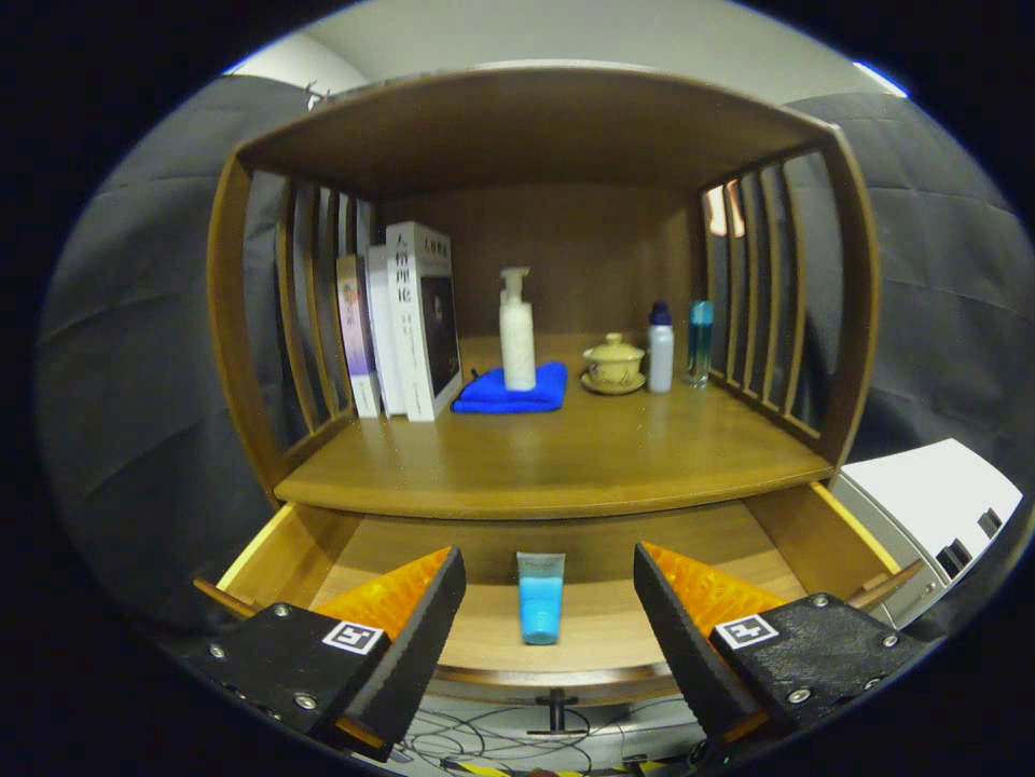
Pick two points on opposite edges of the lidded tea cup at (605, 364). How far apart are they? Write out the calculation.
Real size ≈ 7.5 cm
Endpoints: (584, 364), (640, 364)
Size in pixels = 640 - 584 = 56 px
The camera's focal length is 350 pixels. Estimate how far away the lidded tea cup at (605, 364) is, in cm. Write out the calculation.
Depth = focal length × real size / size in pixels = 350 × 7.5 / 56 = 46.9 cm
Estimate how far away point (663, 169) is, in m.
0.359
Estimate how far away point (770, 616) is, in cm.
6.5
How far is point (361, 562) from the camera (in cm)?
31.2
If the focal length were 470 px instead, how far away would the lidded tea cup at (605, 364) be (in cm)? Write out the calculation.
Depth = focal length × real size / size in pixels = 470 × 7.5 / 56 = 62.9 cm
